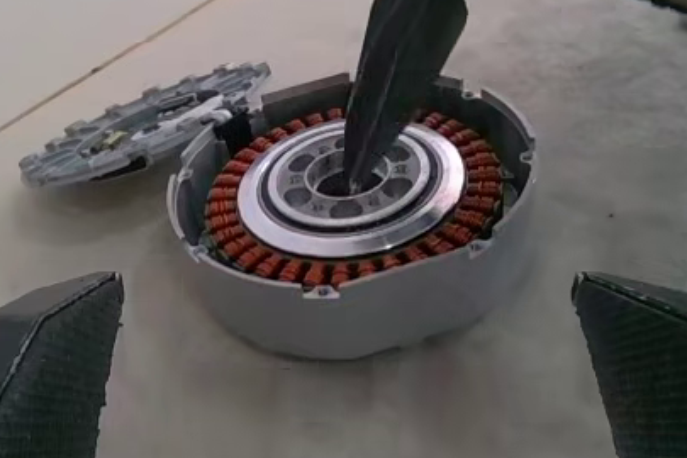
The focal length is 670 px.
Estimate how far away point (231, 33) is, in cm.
30.6
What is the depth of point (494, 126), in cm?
17.4
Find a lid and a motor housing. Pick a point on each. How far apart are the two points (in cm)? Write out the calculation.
Lid: at (131, 128), depth ≈ 23.2 cm
Motor housing: at (353, 229), depth ≈ 15.7 cm
Difference in the image plane ≈ 7.8 cm
Depth difference = 23.2 - 15.7 = 7.5 cm
Straight-line distance = √(difference in the image plane² + depth difference²) = √(7.8² + 7.5²) = 10.8 cm
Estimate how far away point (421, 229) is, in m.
0.150
